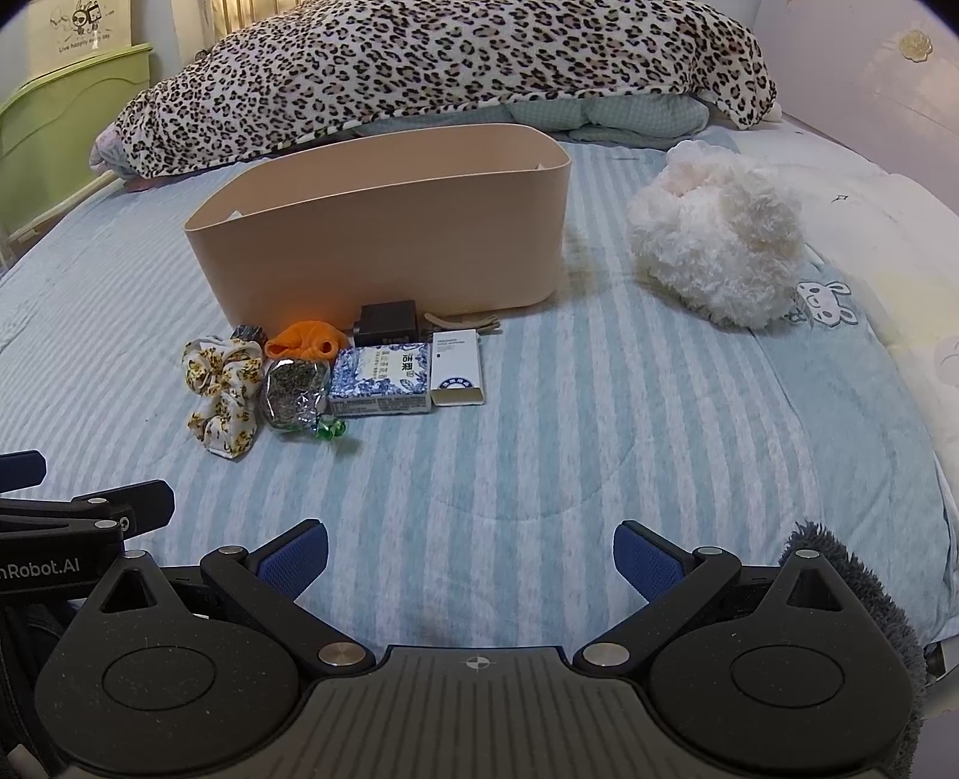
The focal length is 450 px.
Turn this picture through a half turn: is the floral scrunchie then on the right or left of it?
Right.

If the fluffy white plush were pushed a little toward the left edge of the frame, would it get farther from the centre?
No.

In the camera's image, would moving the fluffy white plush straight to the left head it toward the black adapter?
Yes.

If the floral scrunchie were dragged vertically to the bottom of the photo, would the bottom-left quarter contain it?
Yes.

